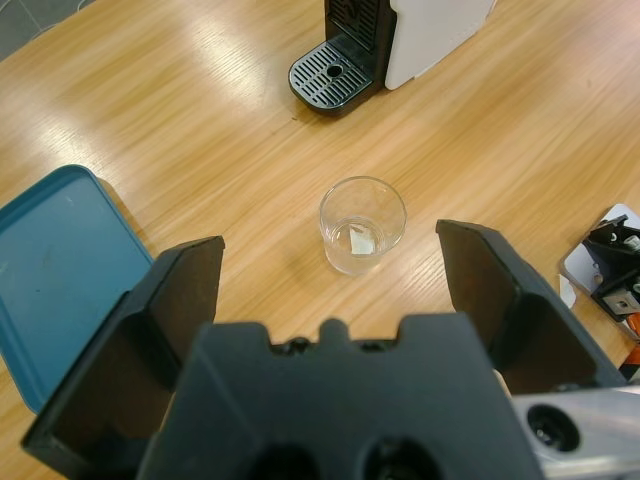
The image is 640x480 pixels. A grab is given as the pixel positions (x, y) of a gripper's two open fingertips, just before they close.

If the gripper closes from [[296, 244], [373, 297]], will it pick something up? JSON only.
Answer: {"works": false, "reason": "misses"}

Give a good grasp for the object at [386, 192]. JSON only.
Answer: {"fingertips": [[312, 212], [409, 238]]}

